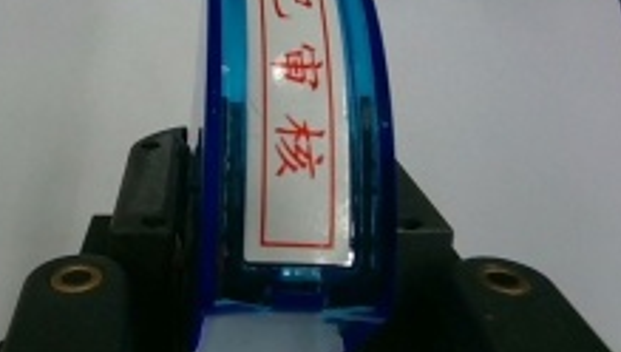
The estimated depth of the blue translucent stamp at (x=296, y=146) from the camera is 73 millimeters.
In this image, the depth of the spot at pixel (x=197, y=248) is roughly 73 millimeters.
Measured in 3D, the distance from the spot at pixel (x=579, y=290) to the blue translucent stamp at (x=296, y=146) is 189 millimeters.
